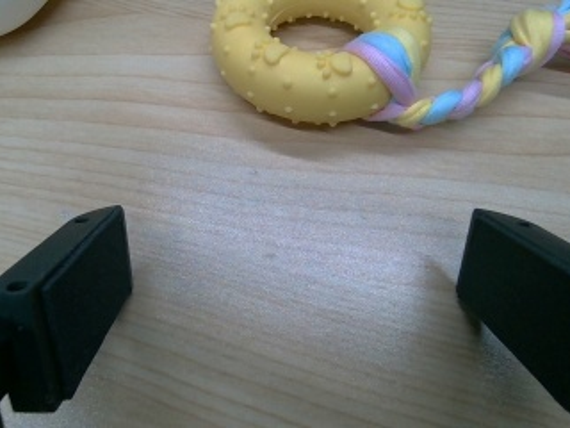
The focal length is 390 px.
1. How far is pixel [102, 270] located from pixel [435, 193], in mm?
My estimate is 90 mm.
2. Pick the farther one: pixel [325, 314] or pixel [68, 259].
It's pixel [325, 314].
3. what is distance of pixel [394, 291] to the camera
Measure in mm.
The camera is 100 mm from pixel [394, 291].
4. Of the two, pixel [162, 213] and pixel [102, 270], which one is farther back?
Pixel [162, 213] sits farther back.
5. what is distance of pixel [435, 193] to the camera
Measure in mm.
Its depth is about 114 mm.
6. How much distance separates the camera from pixel [510, 391], in mm?
I'd say 92 mm.
7. How far is pixel [325, 314] away from pixel [162, 213], in mm?
It comes to 52 mm.
